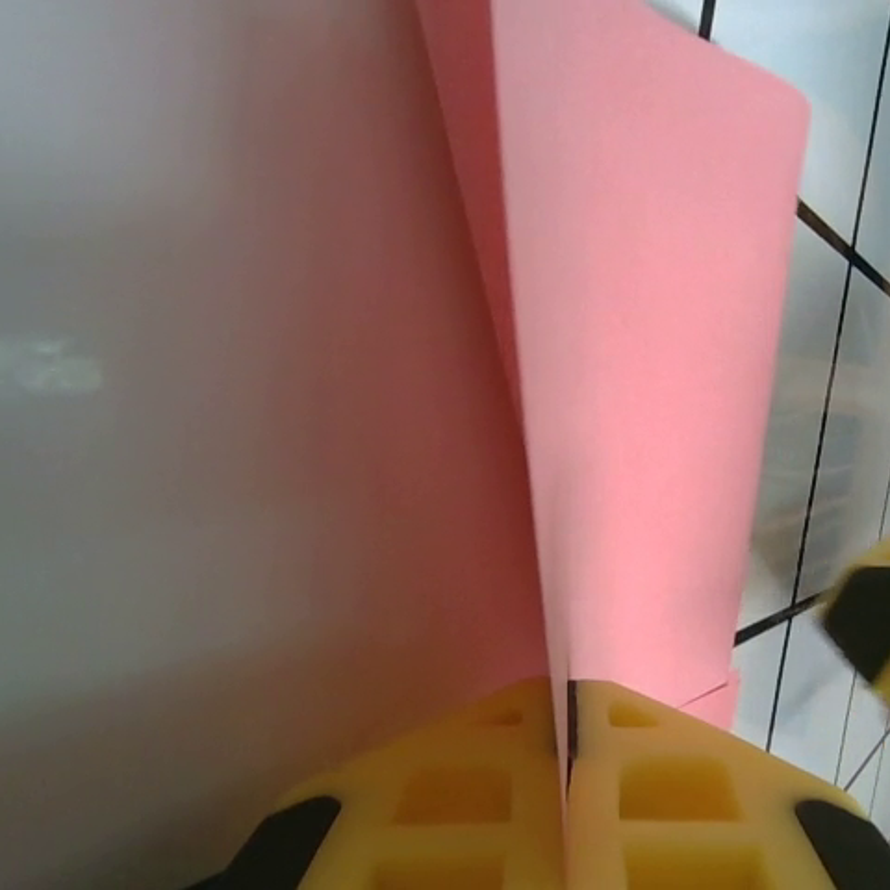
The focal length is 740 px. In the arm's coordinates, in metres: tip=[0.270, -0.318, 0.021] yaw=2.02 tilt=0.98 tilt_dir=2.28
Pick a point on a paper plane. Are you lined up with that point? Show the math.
Paper plane: at (642, 371)
Spot straight below the gripper: (497, 687)
Offset right in the picture ≈ 0.035 m
Offset up in the picture ≈ 0.040 m
Picture right, in the arm's axes = (cos(yaw), sin(yaw)) = (cos(2.02), sin(2.02)) = (-0.434, 0.901)
Picture up, in the arm's axes = (-sin(yaw), cos(yaw)) = (-0.901, -0.434)
Move = offset right × picture right + offset up × picture up = 0.035 × (-0.434, 0.901) + 0.040 × (-0.901, -0.434) = (-0.051, 0.014) m
Target = tip + move = (0.270, -0.318) + (-0.051, 0.014) = (0.219, -0.304) m
Distance to move = √((-0.051)² + 0.014²) = 0.053 m
Lined up (within 0.02 m)? 0.053 ≥ 0.02, so no
